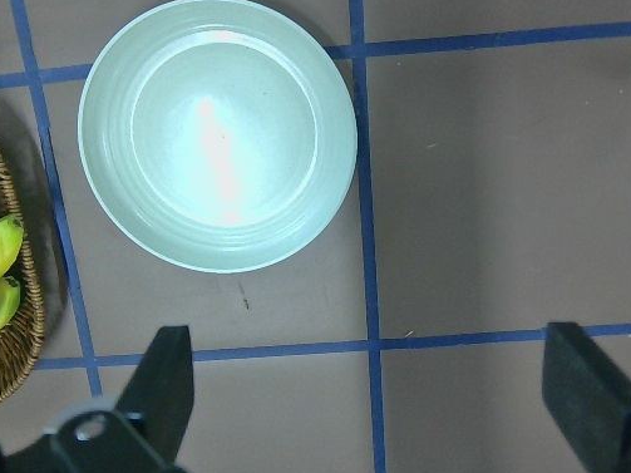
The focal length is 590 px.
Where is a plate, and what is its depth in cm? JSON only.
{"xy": [218, 122], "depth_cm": 42.5}
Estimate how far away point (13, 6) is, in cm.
41.3
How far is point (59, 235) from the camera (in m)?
0.458
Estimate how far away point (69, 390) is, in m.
0.497
